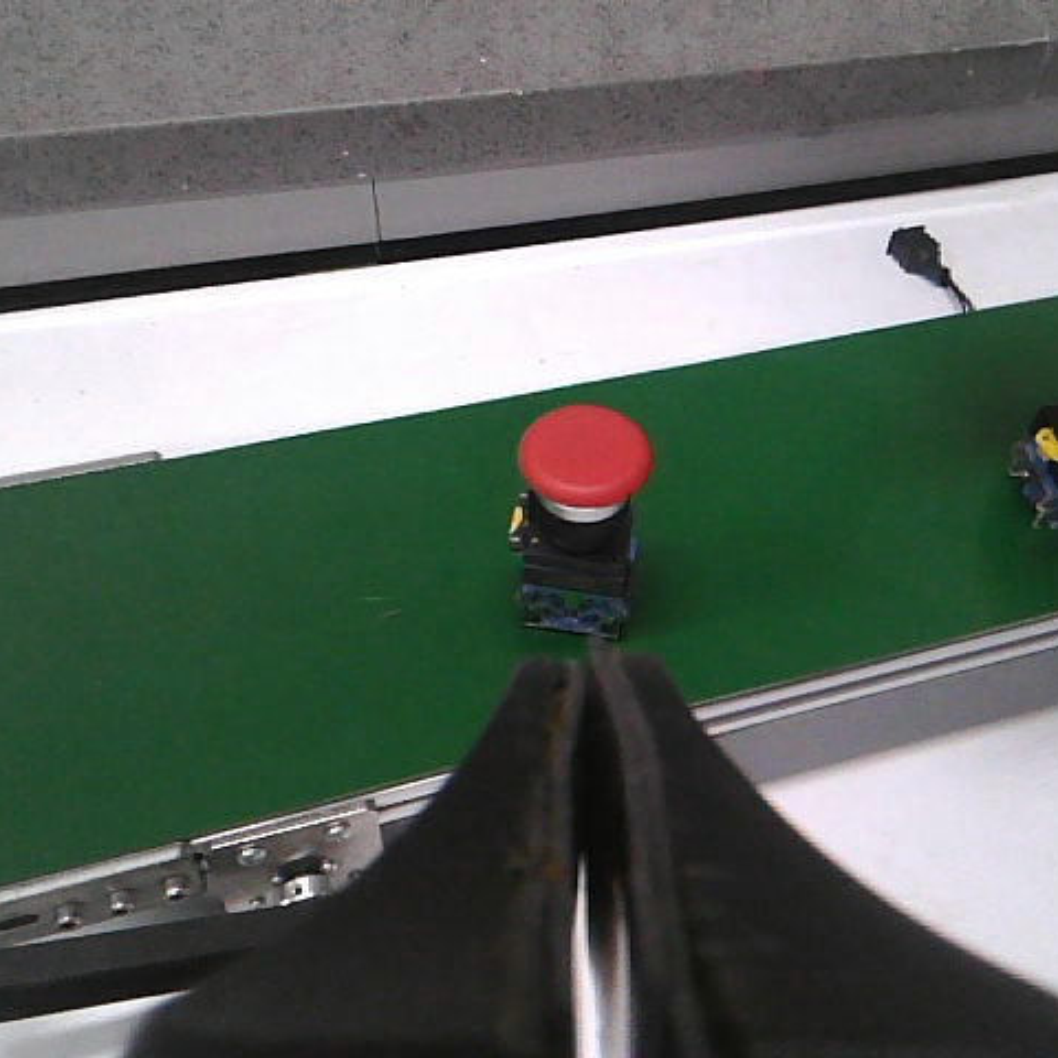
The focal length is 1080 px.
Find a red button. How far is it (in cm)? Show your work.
Position in the image: (585, 452)
Endpoints: (519, 456), (651, 456)
Apparent size = 651 − 519 = 132 px
Actual size ≈ 3.7 cm
Depth = focal length × actual size ÷ apparent size = 1080 × 3.7 ÷ 132 = 30.3 cm
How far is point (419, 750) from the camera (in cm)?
33.0
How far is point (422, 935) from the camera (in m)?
0.063
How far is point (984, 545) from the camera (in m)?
0.395
